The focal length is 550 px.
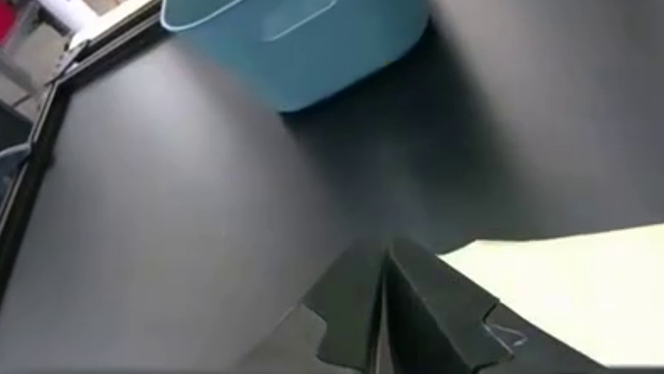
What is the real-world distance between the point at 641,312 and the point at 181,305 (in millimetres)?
288

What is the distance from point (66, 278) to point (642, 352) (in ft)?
1.465

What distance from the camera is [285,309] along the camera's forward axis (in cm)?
34.3

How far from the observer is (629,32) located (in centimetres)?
32.3

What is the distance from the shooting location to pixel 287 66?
1.289 feet

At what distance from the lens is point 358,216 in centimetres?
35.3

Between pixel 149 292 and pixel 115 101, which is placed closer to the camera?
pixel 149 292

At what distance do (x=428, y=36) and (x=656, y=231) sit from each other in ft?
0.739

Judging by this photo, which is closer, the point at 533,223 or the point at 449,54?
the point at 533,223

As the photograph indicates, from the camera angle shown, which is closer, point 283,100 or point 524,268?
point 524,268

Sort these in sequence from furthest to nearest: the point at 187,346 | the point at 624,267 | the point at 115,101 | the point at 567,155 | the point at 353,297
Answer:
the point at 115,101, the point at 187,346, the point at 567,155, the point at 624,267, the point at 353,297

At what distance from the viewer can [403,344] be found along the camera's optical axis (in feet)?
0.287

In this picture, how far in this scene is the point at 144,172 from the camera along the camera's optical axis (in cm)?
51.8

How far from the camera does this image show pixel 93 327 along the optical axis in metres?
0.429

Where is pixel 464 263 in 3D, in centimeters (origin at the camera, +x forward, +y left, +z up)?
(29.5, -7.1, -4.1)

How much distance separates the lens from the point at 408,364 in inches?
3.34

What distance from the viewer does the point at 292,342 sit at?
0.064 meters

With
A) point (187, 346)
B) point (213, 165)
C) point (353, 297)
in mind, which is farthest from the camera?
point (213, 165)

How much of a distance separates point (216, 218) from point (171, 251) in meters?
0.046

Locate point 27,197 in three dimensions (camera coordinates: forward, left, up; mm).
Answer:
(610, 341, -12)

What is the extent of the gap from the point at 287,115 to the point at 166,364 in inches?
8.26

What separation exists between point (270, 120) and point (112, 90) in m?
0.304

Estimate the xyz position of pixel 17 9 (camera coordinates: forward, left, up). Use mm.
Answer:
(3067, 1807, 1022)
